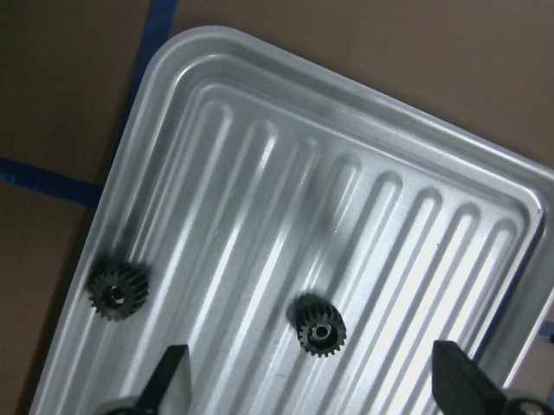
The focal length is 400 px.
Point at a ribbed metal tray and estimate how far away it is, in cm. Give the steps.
Location: (270, 181)
Endpoints: (98, 209), (522, 355)
Size in the image = sqrt((522 - 98)^2 + (355 - 209)^2) = 448 px
Actual size ≈ 20.1 cm
Depth = focal length * actual size / size in the image = 400 * 20.1 / 448 = 17.9 cm
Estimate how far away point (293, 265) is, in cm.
18.1
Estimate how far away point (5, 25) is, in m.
0.157
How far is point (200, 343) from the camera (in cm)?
18.4
